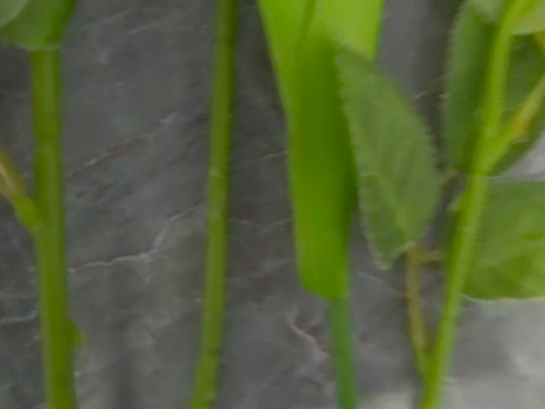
Operator: Is the spot at pixel (94, 21) farther from the camera than the spot at pixel (282, 52), or is it the other way around? Tell me briefly.
Robot: Farther: the spot at pixel (94, 21)
Operator: Determine whether the spot at pixel (119, 128) or the spot at pixel (354, 159) is closer to the camera. Answer in a sentence.
Robot: The spot at pixel (354, 159) sits closer.
Operator: How far is the spot at pixel (94, 21) located from the spot at pixel (354, 159)? Answer in a sentence.
Robot: My estimate is 6.8 centimetres.
Operator: How far is the spot at pixel (522, 233) from where the picture was taken? Tell me briefly.
Robot: Looks like 12.5 centimetres.
Operator: How far is the spot at pixel (53, 159) from where the picture was taken? Tell me briefly.
Robot: Depth: 13.0 centimetres.
Operator: The spot at pixel (357, 192) is how far from the camera? Answer in a sentence.
Robot: It's 11.6 centimetres away.
Operator: How far is the spot at pixel (119, 128) located from the spot at pixel (53, 159)? Tell me briefly.
Robot: Around 1.5 centimetres.
